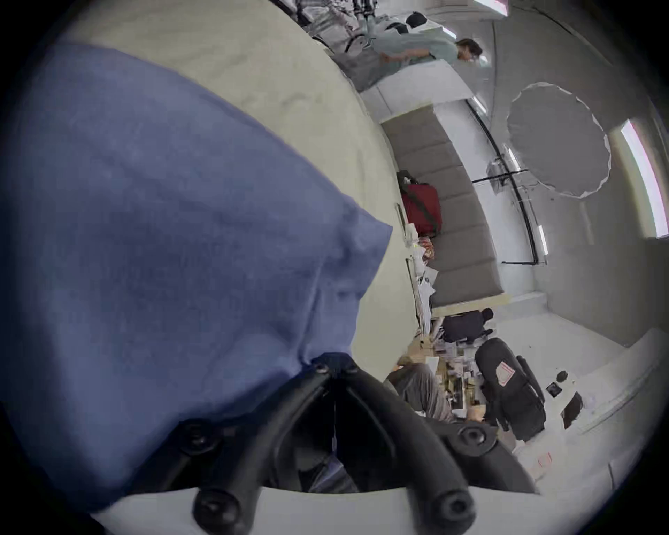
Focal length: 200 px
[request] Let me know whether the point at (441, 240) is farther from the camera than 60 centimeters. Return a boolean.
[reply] true
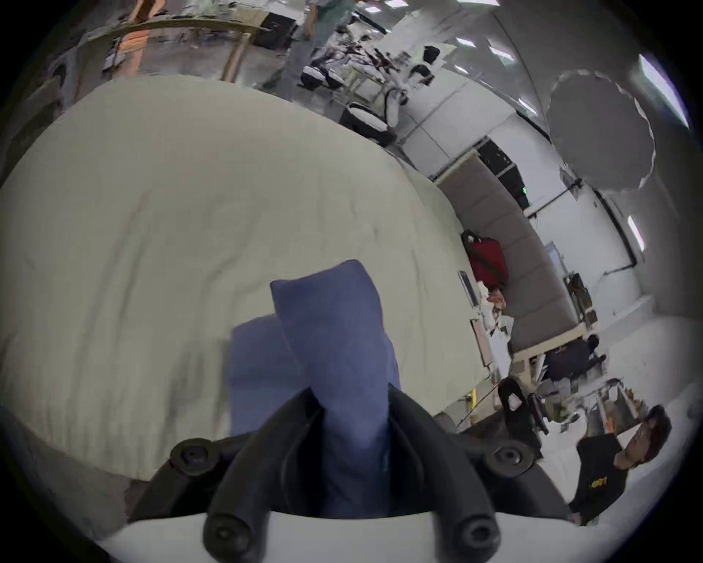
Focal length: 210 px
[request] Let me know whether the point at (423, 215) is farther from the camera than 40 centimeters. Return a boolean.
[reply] true
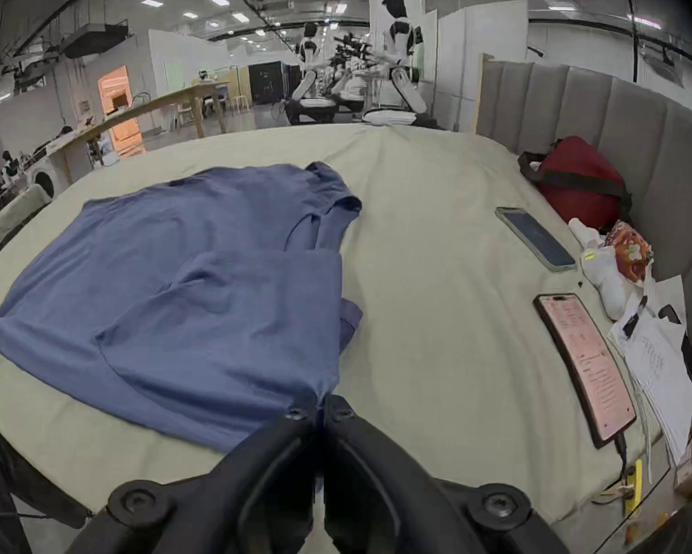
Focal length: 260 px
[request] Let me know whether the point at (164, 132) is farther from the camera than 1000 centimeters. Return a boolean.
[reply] false
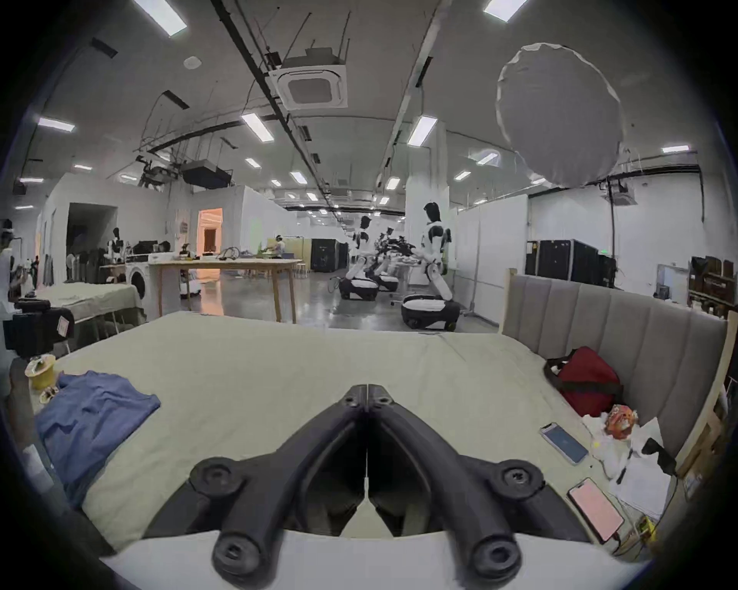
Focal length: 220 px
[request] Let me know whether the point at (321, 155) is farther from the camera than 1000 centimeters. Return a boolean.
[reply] false
